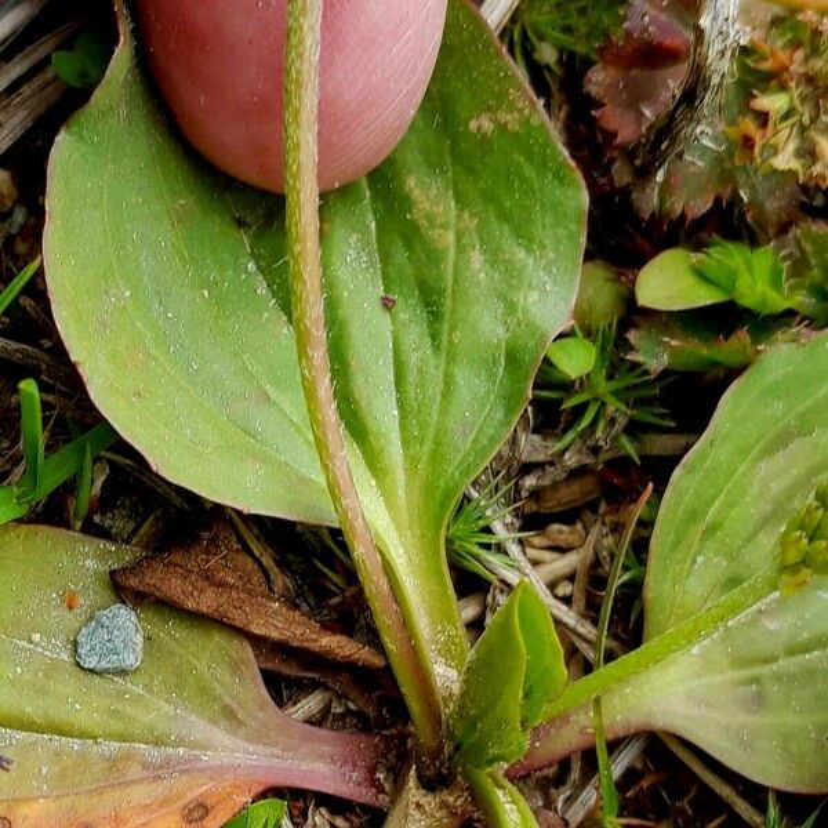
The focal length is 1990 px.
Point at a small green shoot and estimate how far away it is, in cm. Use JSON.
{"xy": [600, 654], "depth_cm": 12.1}
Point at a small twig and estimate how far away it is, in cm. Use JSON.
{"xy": [714, 781], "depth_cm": 12.4}
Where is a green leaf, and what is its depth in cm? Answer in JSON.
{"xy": [514, 685], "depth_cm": 10.7}
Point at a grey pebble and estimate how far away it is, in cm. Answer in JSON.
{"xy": [111, 641], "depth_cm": 11.6}
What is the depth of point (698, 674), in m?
0.122
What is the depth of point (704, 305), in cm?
12.8
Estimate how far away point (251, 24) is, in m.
0.107
